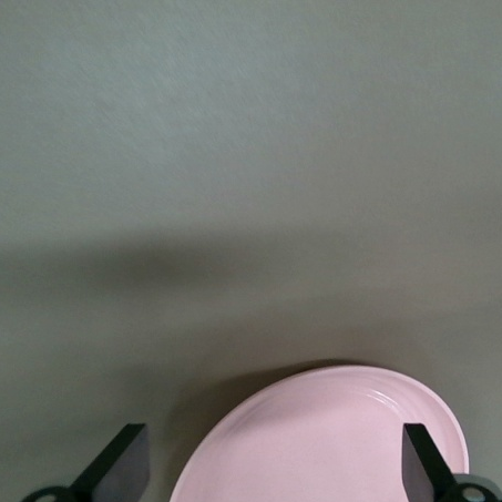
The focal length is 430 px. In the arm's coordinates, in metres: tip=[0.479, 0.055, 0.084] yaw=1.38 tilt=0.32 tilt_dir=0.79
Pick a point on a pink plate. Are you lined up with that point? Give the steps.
Pink plate: at (304, 459)
Spot straight below the gripper: (243, 339)
Error right in the image ≈ 0.034 m
Error up in the image ≈ -0.086 m
Image right, in the arm's axes = (cos(yaw), sin(yaw)) = (cos(1.38), sin(1.38)) = (0.190, 0.982)
Image up, in the arm's axes = (-sin(yaw), cos(yaw)) = (-0.982, 0.190)
Move = error right × image right + error up × image up = 0.034 × (0.190, 0.982) + (-0.086) × (-0.982, 0.190) = (0.091, 0.017) m
New position = tip + move = (0.479, 0.055) + (0.091, 0.017) = (0.570, 0.072) m
Distance to move = √(0.091² + 0.017²) = 0.093 m
Lined up (within 0.02 m)? 0.093 ≥ 0.02, so no
